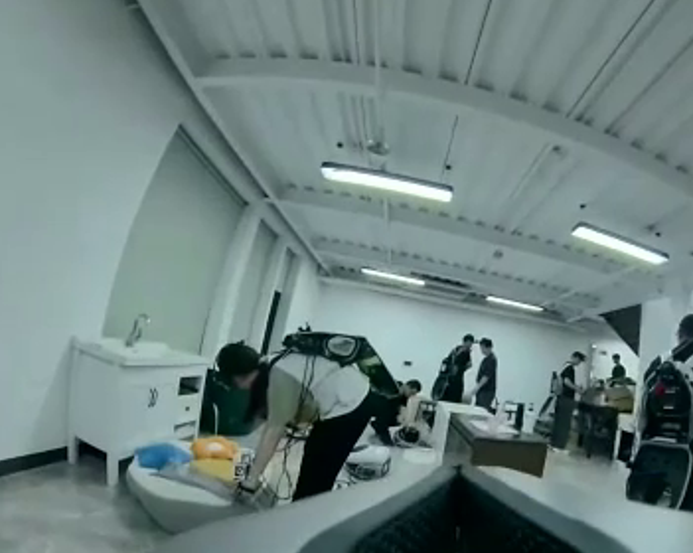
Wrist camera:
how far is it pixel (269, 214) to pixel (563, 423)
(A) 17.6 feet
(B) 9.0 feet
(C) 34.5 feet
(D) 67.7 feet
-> A
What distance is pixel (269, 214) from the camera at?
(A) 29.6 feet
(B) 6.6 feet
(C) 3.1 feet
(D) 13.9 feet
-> D
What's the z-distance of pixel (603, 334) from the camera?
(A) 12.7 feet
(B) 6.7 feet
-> A
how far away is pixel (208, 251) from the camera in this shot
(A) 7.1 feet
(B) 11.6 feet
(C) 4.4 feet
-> B
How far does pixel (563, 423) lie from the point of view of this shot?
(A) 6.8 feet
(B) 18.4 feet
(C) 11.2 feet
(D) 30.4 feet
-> C
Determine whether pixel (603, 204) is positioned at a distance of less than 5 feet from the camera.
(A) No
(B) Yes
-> A
